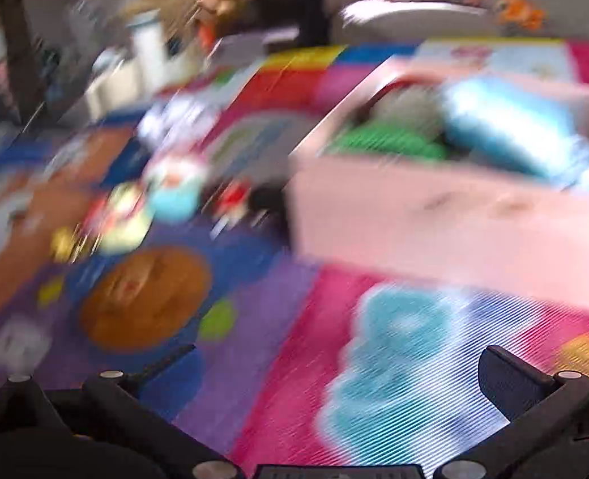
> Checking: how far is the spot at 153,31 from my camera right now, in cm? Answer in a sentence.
The spot at 153,31 appears at a camera distance of 72.9 cm.
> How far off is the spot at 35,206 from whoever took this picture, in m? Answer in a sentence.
The spot at 35,206 is at a depth of 0.334 m.
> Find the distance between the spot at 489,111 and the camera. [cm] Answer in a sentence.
Relative to the camera, the spot at 489,111 sits at a depth of 16.8 cm.
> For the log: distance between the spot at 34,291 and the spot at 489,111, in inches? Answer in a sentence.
From the spot at 34,291 to the spot at 489,111 it is 11.3 in.
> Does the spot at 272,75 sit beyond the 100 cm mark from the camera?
No.
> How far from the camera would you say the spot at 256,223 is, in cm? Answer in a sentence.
The camera sees the spot at 256,223 at a depth of 27.4 cm.
